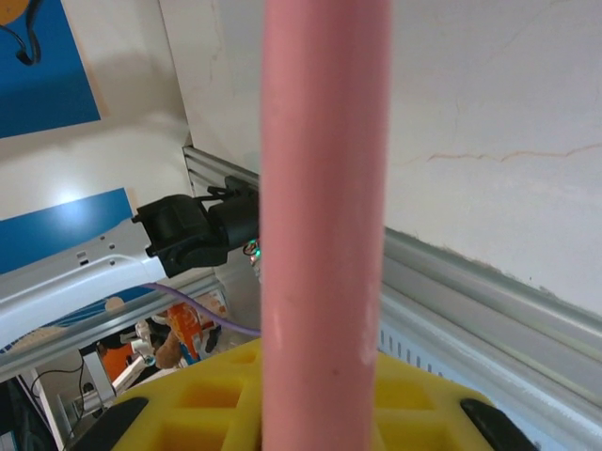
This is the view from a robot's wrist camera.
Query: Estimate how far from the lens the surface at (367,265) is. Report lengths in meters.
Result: 0.046 m.
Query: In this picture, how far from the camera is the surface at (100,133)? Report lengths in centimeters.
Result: 63.1 cm.
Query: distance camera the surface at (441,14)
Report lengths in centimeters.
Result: 20.2 cm.
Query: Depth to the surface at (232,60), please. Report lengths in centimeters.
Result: 42.8 cm.
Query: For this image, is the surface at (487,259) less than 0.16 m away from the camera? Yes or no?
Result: No.
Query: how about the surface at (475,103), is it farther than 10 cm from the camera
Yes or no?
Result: Yes.
